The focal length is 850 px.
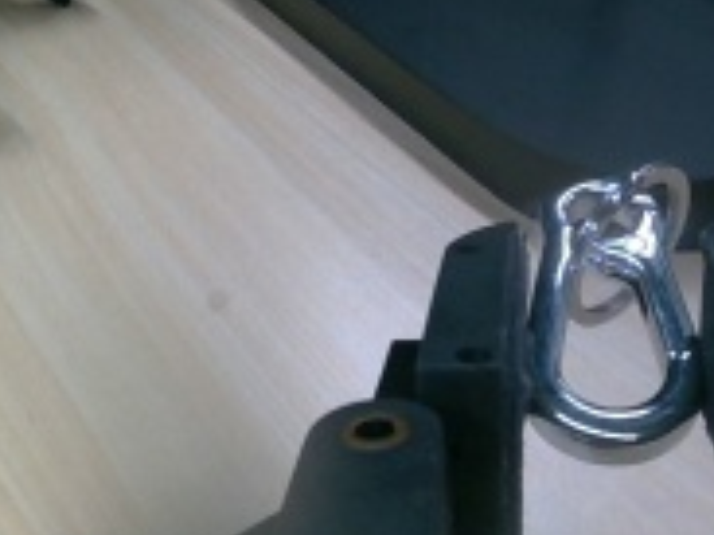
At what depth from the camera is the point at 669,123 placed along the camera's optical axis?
24.2 cm

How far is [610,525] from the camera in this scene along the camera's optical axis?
18.0 centimetres

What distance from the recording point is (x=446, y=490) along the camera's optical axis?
0.07 metres

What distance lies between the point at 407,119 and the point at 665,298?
162 mm

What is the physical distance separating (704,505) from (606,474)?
0.02m

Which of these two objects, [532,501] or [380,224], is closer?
[532,501]

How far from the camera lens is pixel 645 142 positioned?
240mm

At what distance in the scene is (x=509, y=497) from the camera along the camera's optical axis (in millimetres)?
77

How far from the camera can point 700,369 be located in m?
0.10

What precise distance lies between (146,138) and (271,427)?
0.12 m

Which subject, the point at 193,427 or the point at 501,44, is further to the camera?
the point at 501,44

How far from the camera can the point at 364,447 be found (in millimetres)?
70

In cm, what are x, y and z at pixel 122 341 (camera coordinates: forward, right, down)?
(24.3, -6.0, 1.9)

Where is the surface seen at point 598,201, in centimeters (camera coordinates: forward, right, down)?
(13.1, 3.9, -1.1)

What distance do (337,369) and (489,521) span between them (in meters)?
0.14

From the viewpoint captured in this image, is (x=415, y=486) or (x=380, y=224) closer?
(x=415, y=486)

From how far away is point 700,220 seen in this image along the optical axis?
0.666ft

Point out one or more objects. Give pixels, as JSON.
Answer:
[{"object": "shiny metal clip", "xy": [610, 326]}]
